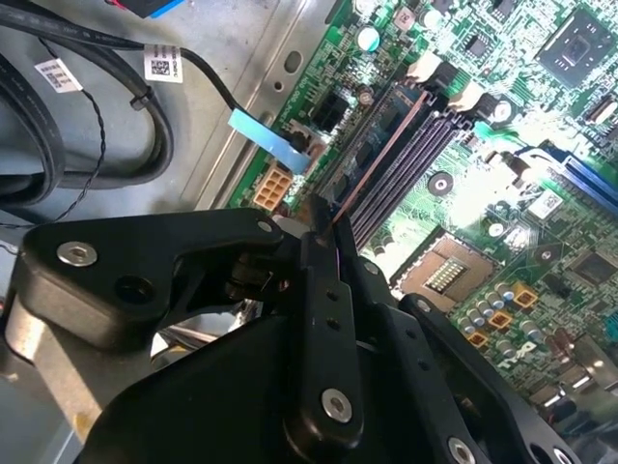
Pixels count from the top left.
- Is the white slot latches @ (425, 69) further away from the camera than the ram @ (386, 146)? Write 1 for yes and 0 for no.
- 0
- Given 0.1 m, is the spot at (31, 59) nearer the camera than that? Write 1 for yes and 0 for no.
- 0
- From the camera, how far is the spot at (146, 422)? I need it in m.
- The spot at (146, 422) sits about 0.054 m away.
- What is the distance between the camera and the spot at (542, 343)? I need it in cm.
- The camera is 23.4 cm from the spot at (542, 343).
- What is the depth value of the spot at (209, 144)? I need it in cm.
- 18.3 cm or so.
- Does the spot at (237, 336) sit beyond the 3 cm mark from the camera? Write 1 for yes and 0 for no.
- 1
